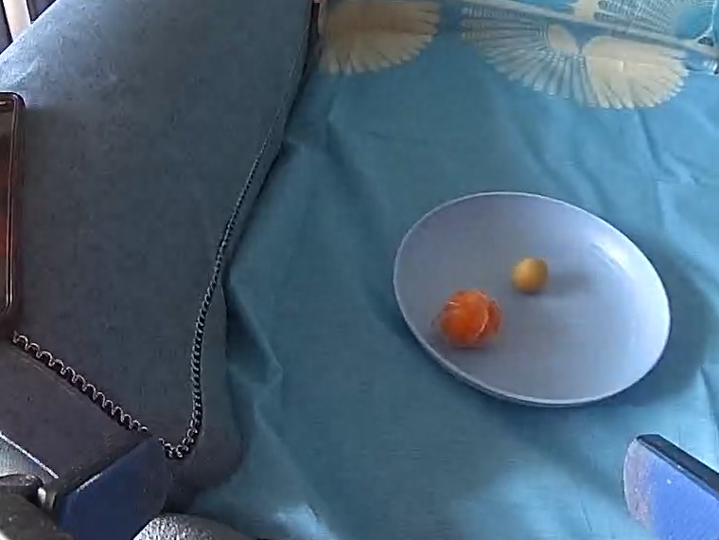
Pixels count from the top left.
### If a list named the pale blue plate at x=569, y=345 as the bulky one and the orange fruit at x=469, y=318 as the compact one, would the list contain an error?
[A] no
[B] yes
A

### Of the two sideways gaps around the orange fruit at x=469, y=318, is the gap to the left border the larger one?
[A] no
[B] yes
B

